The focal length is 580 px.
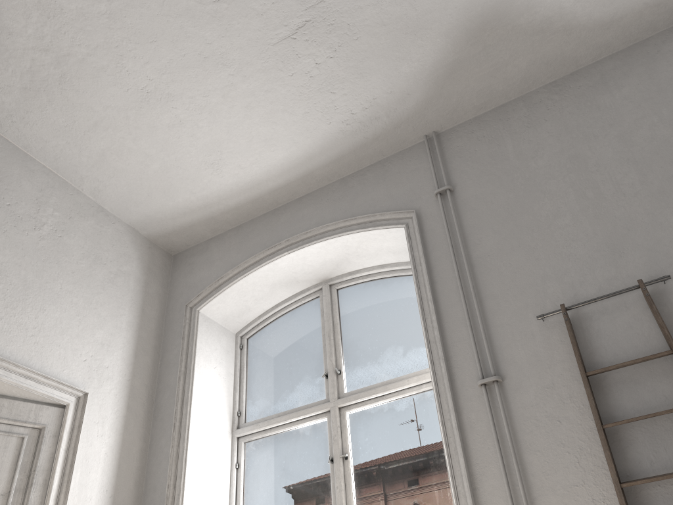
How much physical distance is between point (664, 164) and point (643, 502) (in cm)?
178

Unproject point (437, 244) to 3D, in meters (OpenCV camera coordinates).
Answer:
(0.64, -0.08, 3.71)

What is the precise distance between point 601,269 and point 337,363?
6.42 feet

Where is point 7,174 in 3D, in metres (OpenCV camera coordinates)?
(-2.19, -0.55, 3.89)

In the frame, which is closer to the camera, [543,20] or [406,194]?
[543,20]

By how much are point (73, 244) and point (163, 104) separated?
48.2 inches

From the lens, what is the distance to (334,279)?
4653 millimetres

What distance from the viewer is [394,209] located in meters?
4.06

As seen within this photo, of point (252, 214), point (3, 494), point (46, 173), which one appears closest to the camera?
point (3, 494)

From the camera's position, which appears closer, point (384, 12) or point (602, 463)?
point (602, 463)

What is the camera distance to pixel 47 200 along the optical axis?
4.11 metres

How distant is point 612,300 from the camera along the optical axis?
297 cm

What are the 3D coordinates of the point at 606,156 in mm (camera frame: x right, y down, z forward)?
(1577, -589, 3408)

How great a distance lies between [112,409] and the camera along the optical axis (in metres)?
3.96

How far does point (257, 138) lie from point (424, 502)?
2627 millimetres

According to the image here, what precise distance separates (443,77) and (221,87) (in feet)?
4.74

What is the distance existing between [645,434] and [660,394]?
0.20 metres

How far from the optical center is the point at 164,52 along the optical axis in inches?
139

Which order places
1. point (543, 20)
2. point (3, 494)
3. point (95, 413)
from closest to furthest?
point (3, 494) → point (543, 20) → point (95, 413)

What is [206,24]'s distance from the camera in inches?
134

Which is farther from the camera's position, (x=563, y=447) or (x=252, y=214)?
(x=252, y=214)

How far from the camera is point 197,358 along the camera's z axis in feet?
14.3

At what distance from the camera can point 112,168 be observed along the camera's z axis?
426 centimetres
